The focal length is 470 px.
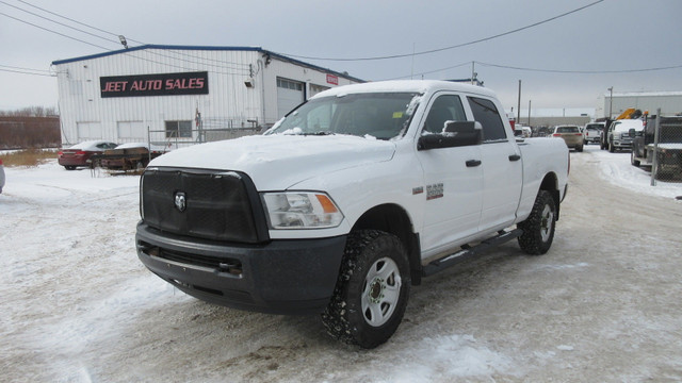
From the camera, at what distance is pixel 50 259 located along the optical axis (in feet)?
19.4

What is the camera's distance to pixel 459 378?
297 centimetres

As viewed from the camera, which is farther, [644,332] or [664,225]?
[664,225]

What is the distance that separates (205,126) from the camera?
2950 cm

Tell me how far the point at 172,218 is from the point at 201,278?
518mm

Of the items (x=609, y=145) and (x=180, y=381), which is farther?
(x=609, y=145)

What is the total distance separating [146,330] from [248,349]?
993 millimetres

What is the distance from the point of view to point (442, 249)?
4.14 metres

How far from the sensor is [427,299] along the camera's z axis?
14.5 ft

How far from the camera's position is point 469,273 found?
526 centimetres

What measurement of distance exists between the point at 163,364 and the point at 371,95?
2.82m

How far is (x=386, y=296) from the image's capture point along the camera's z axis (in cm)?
342

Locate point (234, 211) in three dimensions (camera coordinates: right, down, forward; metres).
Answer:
(-0.64, 0.12, 2.87)

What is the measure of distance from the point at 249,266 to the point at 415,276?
5.17 ft

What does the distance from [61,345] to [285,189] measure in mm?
2247

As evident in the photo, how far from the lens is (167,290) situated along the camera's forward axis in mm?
4707

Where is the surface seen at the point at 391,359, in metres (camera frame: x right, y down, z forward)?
(0.35, 1.15, 3.23)

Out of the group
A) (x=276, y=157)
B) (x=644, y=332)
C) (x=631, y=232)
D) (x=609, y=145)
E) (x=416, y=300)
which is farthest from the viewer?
(x=609, y=145)

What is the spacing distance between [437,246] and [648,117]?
1662cm

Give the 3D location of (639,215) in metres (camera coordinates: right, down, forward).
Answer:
(5.53, 0.44, 8.76)

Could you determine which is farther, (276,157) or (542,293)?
(542,293)

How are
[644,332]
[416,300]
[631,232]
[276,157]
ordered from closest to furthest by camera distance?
[276,157]
[644,332]
[416,300]
[631,232]

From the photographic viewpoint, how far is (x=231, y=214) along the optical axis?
9.47 ft
